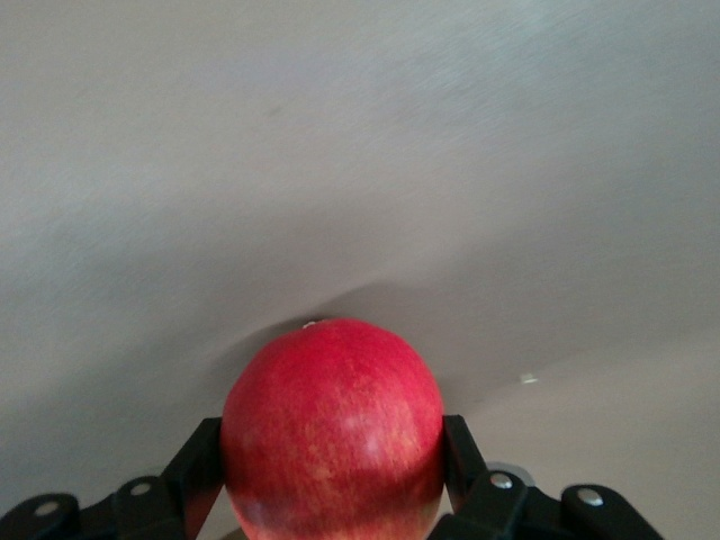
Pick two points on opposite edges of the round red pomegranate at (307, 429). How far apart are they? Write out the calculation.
Actual span ≈ 6.6 cm
Endpoints: (222, 429), (441, 429)
Span in the image = 441 − 222 = 219 px
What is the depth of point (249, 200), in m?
0.17
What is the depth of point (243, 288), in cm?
17.4
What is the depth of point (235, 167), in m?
0.16
